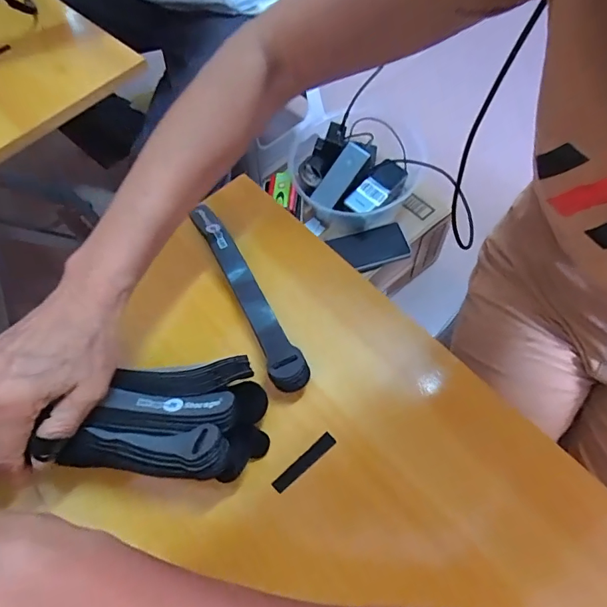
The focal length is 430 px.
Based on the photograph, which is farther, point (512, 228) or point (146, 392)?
point (512, 228)

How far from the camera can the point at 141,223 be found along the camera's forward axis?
0.288 meters

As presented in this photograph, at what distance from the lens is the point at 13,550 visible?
170mm

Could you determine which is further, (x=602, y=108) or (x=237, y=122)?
(x=237, y=122)

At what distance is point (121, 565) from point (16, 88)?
0.615 meters

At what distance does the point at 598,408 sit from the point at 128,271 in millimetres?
488

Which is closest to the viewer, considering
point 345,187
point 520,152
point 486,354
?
point 486,354

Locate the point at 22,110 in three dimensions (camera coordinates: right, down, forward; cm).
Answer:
(-37.9, -26.0, 58.4)

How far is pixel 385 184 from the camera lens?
78.9 centimetres

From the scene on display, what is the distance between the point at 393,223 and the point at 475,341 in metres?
0.372

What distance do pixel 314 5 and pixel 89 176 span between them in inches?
38.03

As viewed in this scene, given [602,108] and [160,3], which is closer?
[602,108]

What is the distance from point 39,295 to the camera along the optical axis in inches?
47.30

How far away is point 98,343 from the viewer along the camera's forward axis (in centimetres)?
27.0

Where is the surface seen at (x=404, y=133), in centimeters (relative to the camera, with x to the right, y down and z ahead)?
(16.2, -27.1, 69.0)

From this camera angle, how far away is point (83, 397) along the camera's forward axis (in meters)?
0.265

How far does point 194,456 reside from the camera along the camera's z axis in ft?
0.859

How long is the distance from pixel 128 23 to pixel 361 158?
18.23 inches

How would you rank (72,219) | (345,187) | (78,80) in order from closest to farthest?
1. (78,80)
2. (345,187)
3. (72,219)

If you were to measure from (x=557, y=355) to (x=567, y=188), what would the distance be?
25.1 cm

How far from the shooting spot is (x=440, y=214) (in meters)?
0.793

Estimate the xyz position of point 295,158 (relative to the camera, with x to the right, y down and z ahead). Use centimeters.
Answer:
(-1.5, -26.7, 79.7)

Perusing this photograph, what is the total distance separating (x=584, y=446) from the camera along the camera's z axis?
46.1cm
